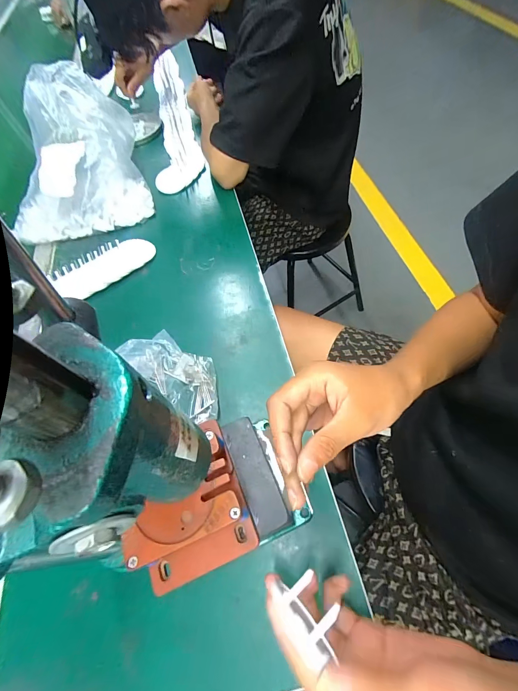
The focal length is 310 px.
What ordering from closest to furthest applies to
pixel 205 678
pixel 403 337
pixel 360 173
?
pixel 205 678, pixel 403 337, pixel 360 173

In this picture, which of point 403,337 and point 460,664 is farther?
point 403,337

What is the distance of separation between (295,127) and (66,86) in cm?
41.2

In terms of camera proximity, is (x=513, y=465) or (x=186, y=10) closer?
(x=513, y=465)

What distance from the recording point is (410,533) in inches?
16.61

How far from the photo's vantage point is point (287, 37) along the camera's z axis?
449 millimetres

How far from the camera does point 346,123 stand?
66.9cm

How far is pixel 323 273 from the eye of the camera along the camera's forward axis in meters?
1.319

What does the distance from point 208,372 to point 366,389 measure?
0.701 feet

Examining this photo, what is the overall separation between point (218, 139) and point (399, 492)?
0.625m

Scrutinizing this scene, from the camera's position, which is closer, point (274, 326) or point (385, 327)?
point (274, 326)

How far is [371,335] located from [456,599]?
387 mm

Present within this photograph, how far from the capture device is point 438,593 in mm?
382

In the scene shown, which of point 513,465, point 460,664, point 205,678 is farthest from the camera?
point 205,678

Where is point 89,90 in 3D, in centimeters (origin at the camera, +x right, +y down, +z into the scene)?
(-30.6, -46.1, 56.2)

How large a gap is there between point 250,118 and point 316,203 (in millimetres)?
314

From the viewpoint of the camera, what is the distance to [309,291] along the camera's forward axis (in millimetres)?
1324

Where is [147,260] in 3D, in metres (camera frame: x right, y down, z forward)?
(-0.182, -0.138, 0.506)

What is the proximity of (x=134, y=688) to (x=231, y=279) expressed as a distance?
46.2cm

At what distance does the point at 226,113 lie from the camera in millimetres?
490

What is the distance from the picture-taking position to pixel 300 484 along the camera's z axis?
20.2 centimetres

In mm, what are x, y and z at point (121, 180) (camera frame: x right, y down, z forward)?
(-252, -301, 566)

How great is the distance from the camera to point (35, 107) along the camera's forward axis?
548 mm
